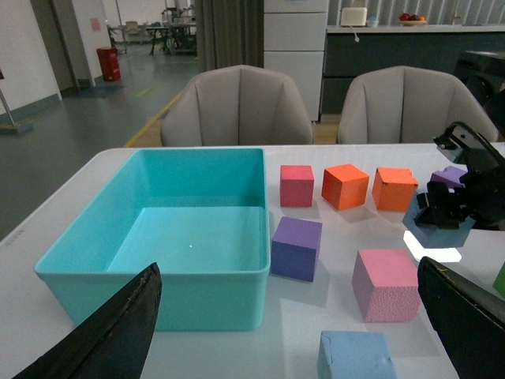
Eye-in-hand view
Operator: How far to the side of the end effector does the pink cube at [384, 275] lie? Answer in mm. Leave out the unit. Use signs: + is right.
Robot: +136
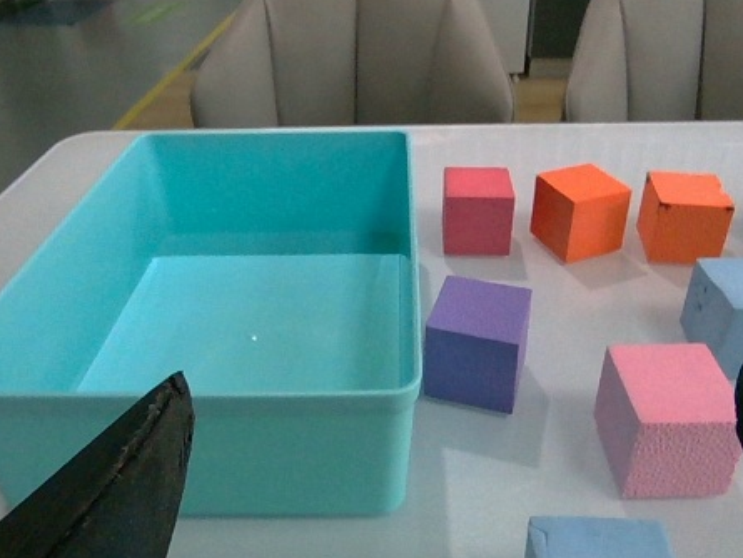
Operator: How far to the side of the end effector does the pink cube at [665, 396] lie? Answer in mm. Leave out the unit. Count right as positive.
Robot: +138
